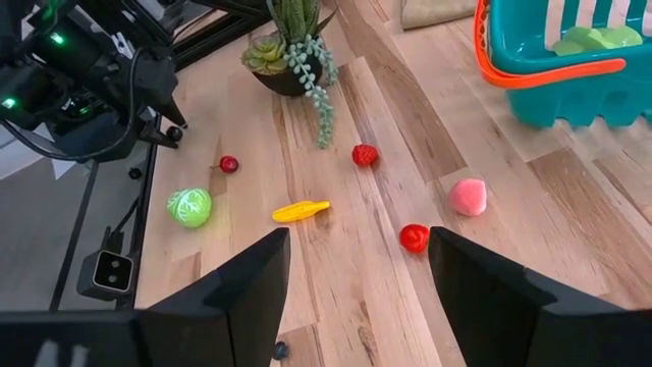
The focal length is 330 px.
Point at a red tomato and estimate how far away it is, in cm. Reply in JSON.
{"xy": [415, 233], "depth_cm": 28.2}
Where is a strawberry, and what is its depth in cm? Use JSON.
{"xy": [365, 153], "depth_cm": 34.7}
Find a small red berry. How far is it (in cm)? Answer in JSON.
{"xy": [229, 164], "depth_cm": 42.4}
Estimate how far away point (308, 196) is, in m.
0.368
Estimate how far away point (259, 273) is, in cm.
7.3
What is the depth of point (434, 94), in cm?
37.3
